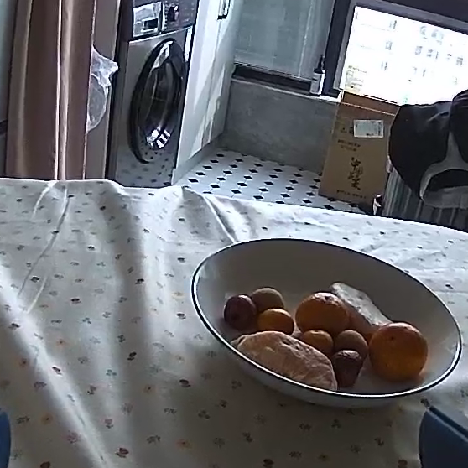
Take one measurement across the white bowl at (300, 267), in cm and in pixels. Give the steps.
Actual size ≈ 20.1 cm
Edges: (192, 286), (457, 362)
Apparent size = √((457 − 192)² + (362 − 286)²) = 276 px
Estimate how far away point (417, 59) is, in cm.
282.6
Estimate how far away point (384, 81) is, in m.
2.902
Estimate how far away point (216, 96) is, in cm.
281.0
